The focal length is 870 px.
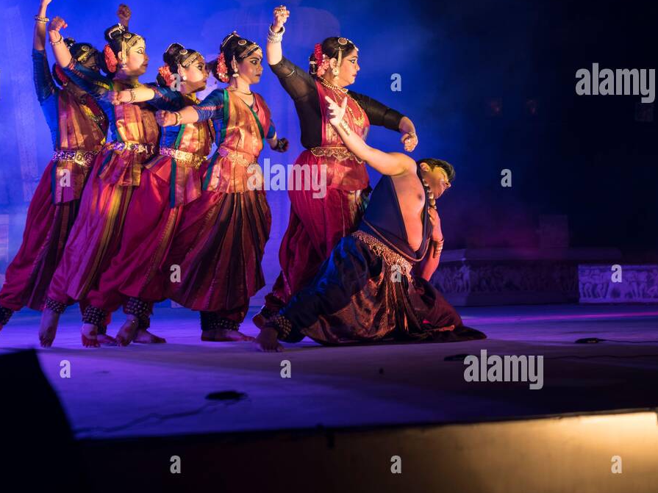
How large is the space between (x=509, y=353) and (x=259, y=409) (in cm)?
170

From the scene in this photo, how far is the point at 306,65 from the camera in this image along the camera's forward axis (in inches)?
430

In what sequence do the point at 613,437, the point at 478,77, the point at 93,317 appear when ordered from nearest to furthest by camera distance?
the point at 613,437 → the point at 93,317 → the point at 478,77

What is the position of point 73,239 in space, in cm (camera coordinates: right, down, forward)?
(-145, -4, 487)

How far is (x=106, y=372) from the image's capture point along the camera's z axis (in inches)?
131

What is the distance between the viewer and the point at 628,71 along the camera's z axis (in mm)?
10591

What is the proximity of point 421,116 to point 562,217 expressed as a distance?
213 cm

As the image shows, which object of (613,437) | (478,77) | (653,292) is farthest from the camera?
(478,77)

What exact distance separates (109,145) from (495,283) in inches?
237

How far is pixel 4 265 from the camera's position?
35.7 feet

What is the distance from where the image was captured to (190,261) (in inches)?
197

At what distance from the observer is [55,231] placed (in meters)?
5.00

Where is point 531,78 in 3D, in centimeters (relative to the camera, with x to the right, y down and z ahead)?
(249, -206, 1076)

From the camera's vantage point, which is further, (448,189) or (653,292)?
(448,189)

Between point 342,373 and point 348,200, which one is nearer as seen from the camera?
point 342,373

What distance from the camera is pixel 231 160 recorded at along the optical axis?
5.06 meters

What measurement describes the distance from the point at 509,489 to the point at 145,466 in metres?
0.88

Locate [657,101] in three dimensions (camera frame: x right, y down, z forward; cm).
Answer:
(403, -179, 1084)

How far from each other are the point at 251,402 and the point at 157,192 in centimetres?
278

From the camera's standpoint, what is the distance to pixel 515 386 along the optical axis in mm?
2716

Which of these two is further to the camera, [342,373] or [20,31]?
[20,31]

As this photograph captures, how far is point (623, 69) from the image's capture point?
10.6 metres

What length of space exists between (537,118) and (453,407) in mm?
9113
